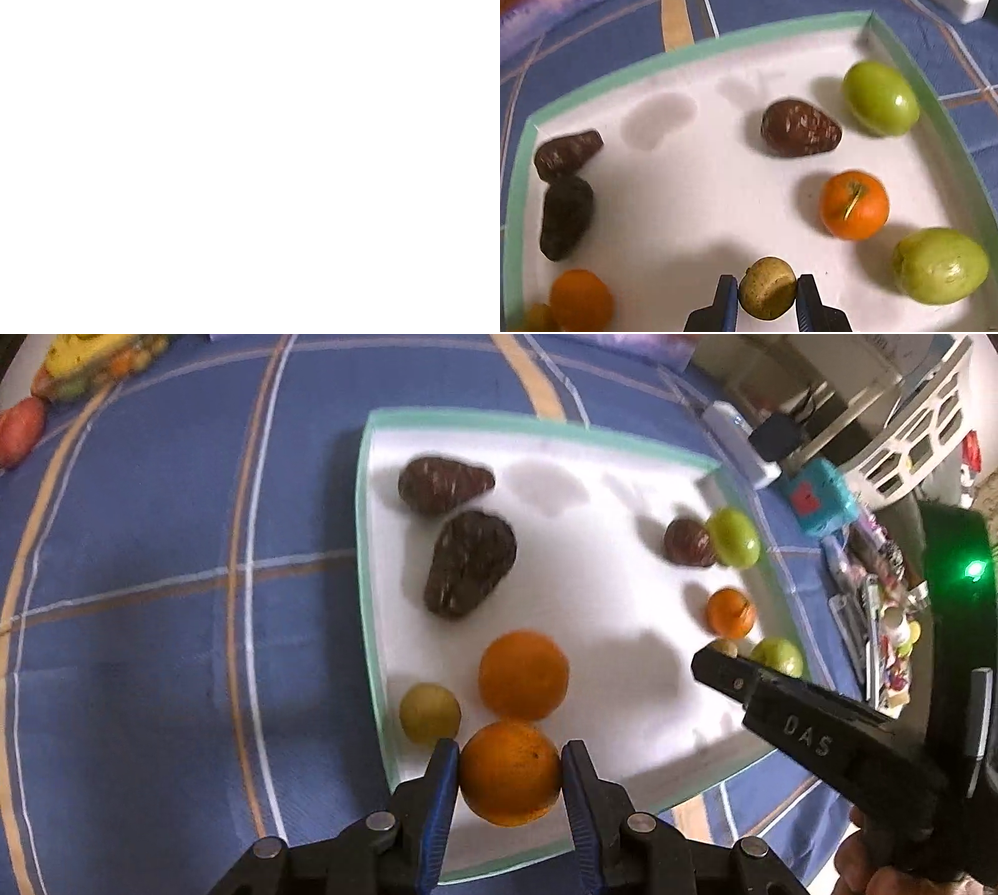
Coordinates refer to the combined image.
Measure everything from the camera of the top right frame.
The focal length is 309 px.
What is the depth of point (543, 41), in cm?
29.6
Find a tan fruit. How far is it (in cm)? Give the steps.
Pixel: (766, 287)
Opposite edges: (753, 316), (784, 261)
Size in pixels = √((784 − 753)² + (316 − 261)²) = 63 px
True size ≈ 2.5 cm
Distance from the camera = focal length × true size ÷ size in pixels = 309 × 2.5 ÷ 63 = 12.3 cm
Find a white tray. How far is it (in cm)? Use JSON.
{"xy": [898, 182], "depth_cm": 17.0}
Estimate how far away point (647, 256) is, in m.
0.173
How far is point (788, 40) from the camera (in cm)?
20.4
